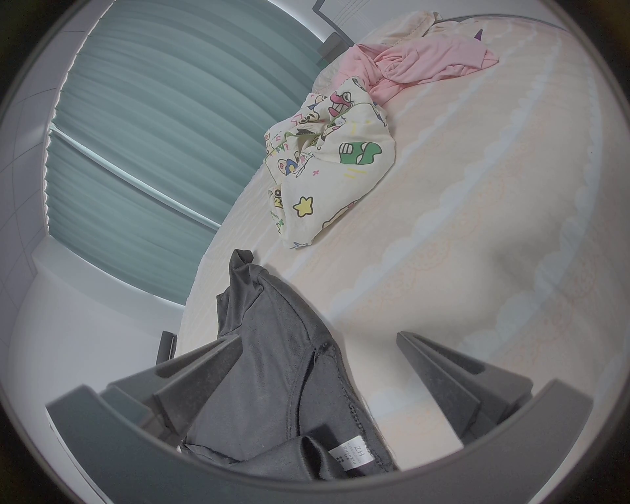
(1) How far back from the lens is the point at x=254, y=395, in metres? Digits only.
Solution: 0.147
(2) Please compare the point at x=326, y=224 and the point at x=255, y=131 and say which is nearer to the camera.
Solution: point at x=326, y=224
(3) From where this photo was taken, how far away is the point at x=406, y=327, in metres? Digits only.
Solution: 0.090
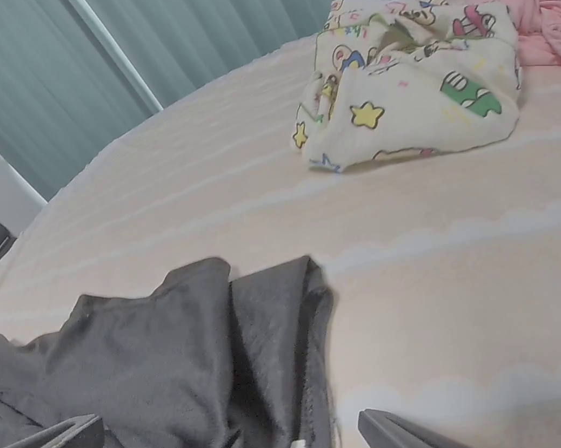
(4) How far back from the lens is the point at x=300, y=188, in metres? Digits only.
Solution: 0.220
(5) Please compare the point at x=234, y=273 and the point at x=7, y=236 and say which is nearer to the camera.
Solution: point at x=234, y=273
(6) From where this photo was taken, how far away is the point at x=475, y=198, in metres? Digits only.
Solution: 0.150
